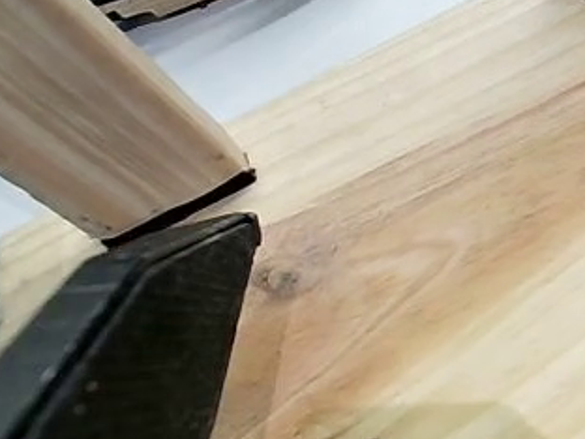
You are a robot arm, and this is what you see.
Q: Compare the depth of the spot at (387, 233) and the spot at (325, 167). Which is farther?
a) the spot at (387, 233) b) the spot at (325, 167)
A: b)
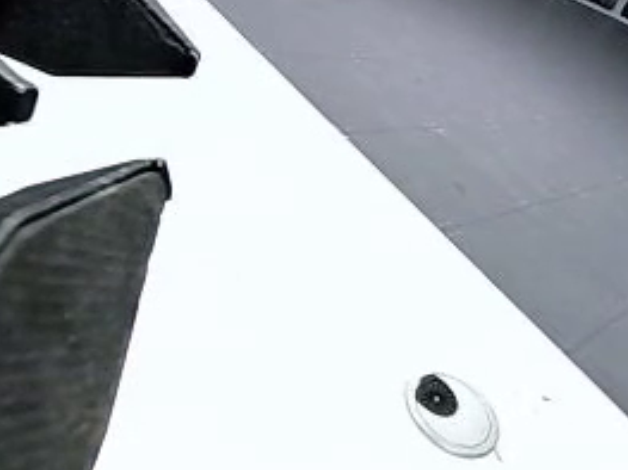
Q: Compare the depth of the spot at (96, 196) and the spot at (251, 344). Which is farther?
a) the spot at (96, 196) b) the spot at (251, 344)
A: b)
